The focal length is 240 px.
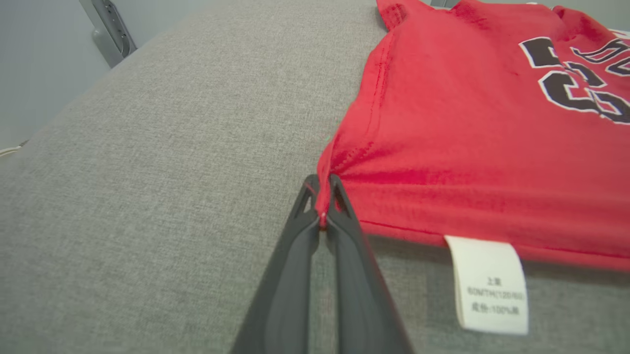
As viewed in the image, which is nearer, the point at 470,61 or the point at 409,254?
the point at 409,254

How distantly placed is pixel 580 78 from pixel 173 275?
313mm

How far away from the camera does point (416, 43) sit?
20.4cm

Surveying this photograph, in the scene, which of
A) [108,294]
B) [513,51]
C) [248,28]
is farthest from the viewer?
[248,28]

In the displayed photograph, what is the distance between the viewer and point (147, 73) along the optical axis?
216 millimetres

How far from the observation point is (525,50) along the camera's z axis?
0.684ft

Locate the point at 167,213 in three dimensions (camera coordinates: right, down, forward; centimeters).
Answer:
(-8.1, 2.5, 12.9)

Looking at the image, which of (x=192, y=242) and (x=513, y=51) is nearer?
(x=192, y=242)

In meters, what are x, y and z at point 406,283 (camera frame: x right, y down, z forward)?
(0.042, 0.055, 0.110)

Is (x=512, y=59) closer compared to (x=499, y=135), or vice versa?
(x=499, y=135)

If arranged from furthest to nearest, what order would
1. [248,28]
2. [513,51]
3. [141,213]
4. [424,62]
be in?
1. [248,28]
2. [513,51]
3. [424,62]
4. [141,213]

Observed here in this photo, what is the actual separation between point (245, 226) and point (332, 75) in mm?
139

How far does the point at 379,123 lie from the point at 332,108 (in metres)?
0.040

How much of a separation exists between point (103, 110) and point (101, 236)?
0.117 m

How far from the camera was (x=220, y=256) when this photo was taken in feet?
0.383

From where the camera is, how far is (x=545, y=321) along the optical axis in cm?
10.2

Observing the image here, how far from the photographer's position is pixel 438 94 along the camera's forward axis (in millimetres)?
172

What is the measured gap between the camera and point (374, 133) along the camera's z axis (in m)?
0.139

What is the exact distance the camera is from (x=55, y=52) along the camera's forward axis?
1.568ft

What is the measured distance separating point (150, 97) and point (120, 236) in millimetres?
118

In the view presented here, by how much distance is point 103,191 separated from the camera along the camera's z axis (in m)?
0.137

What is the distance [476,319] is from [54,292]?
0.602ft

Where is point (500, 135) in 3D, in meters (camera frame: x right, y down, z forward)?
(0.116, -0.019, 0.148)
